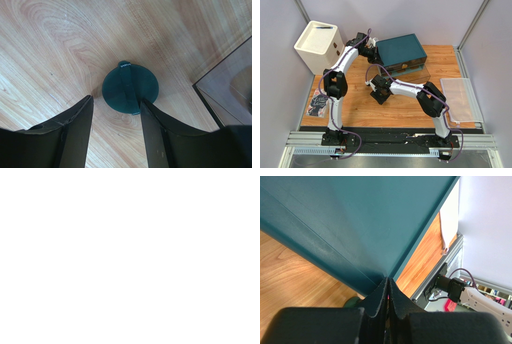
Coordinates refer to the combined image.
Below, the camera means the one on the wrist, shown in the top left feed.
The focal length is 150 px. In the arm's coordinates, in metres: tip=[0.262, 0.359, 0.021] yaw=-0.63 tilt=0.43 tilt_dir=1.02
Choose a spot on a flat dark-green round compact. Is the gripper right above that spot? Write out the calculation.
Flat dark-green round compact: at (130, 87)
Spot straight below the gripper: (116, 100)
Offset right in the picture ≈ 0.013 m
Offset up in the picture ≈ 0.019 m
Picture right, in the arm's axes = (cos(yaw), sin(yaw)) = (cos(-0.63), sin(-0.63)) = (0.808, -0.589)
Picture up, in the arm's axes = (-sin(yaw), cos(yaw)) = (0.589, 0.808)
Move = offset right * picture right + offset up * picture up = 0.013 * (0.808, -0.589) + 0.019 * (0.589, 0.808) = (0.022, 0.008) m
Goal = tip + move = (0.262, 0.359) + (0.022, 0.008) = (0.284, 0.367) m
Distance to move = sqrt(0.022^2 + 0.008^2) = 0.023 m
Lined up (within 0.02 m)? 0.023 >= 0.02, so no
